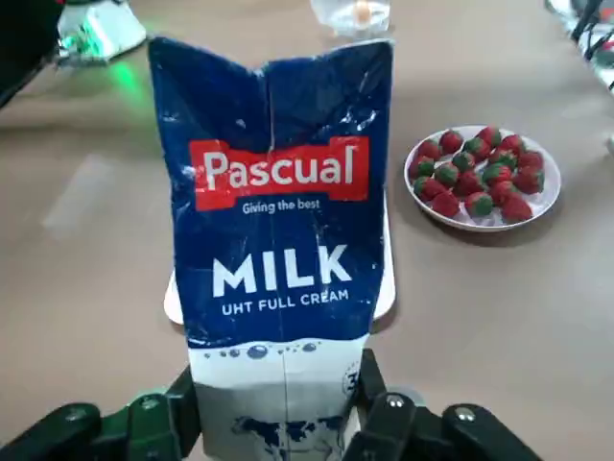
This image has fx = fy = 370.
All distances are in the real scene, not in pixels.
The vector from point (146, 443) to point (360, 309) has a length of 6.2 cm.
distance from point (184, 258) to point (47, 67) is roughly 113.4 cm
The estimated depth of point (360, 309) from the camera is 10.7 cm.
Depth comparison of point (47, 67) and point (184, 258): the farther is point (47, 67).
The estimated depth of point (259, 350) from the camera is 10.6 cm.
Relative to the camera, point (146, 443) sits at a depth of 8.0 cm.
